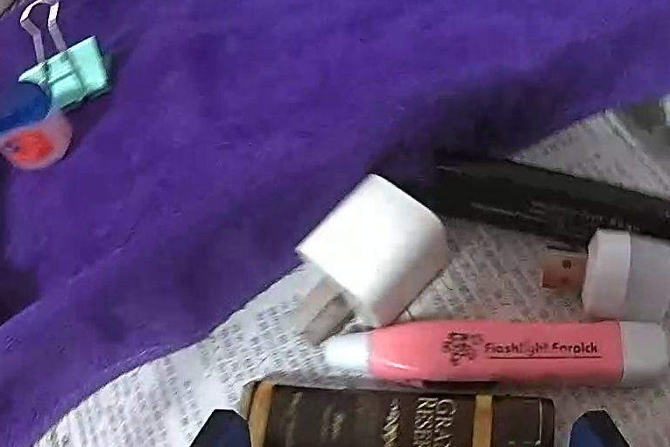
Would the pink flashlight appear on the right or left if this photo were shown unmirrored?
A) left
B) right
B

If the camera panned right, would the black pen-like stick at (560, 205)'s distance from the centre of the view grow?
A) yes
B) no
B

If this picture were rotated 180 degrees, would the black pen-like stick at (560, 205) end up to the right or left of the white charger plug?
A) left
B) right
A

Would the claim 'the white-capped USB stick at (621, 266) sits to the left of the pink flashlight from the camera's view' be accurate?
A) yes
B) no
B

